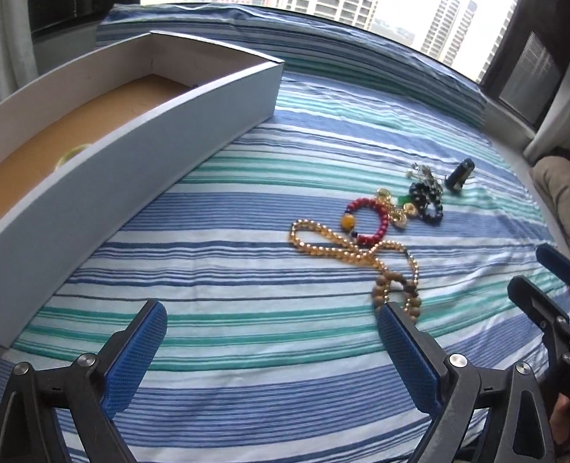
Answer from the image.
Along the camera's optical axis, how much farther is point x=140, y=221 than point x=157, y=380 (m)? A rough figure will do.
0.08 m
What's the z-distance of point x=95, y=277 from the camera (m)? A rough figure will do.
0.20 m
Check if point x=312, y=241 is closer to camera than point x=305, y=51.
yes
